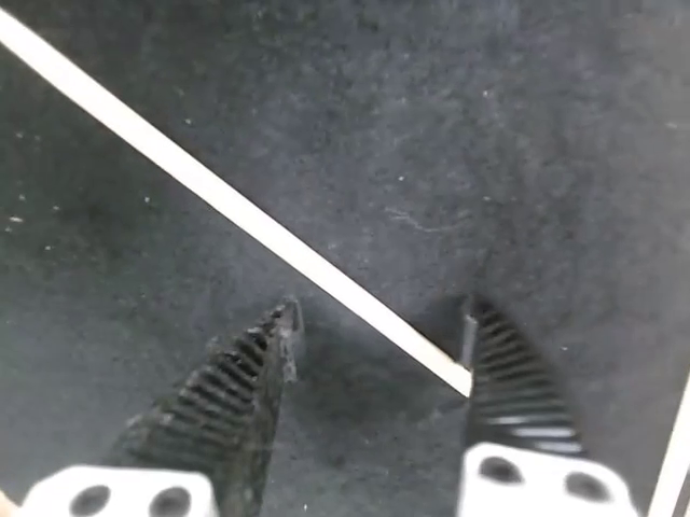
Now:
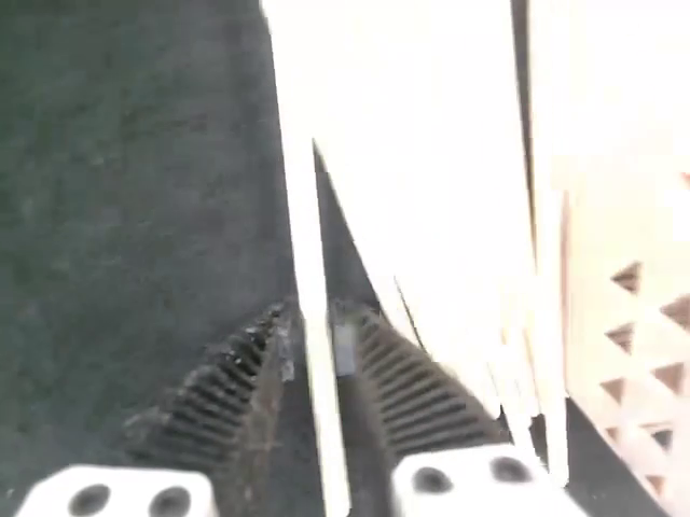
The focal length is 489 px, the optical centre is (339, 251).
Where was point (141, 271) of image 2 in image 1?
[465, 249]
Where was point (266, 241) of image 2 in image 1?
[615, 259]
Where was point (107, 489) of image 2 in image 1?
on the gripper
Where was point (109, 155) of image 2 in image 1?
[509, 119]
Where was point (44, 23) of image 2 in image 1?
out of view
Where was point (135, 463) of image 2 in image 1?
on the gripper
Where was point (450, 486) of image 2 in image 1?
on the gripper
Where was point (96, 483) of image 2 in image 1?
on the gripper
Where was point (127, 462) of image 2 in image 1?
on the gripper
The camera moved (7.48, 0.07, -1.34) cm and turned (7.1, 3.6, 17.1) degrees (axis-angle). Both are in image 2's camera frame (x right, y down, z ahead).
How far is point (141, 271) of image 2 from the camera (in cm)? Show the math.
Same point in image 1: (465, 249)
Lens distortion: small
Corrected for the turn = (465, 249) rotated by (-7.1, -3.6, -17.1) degrees = (436, 276)
Disparity in x = 436 - 141 = 295 px
Pixels from centre = 436 - 339 = 97 px
Depth = (focal length * move right - pixels from centre * move ahead) / disparity = (489 * 7.48 - 97 * (-1.34)) / 295 = (3657.72 - (-129.98)) / 295 = 3787.7 / 295 = 12.8 cm
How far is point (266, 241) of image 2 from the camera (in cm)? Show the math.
Same point in image 1: (615, 259)
Lens distortion: small
Corrected for the turn = (615, 259) rotated by (-7.1, -3.6, -17.1) degrees = (575, 243)
Disparity in x = 575 - 266 = 309 px
Pixels from centre = 575 - 339 = 236 px
Depth = (focal length * move right - pixels from centre * move ahead) / disparity = (489 * 7.48 - 236 * (-1.34)) / 309 = (3657.72 - (-316.24)) / 309 = 3973.96 / 309 = 12.9 cm
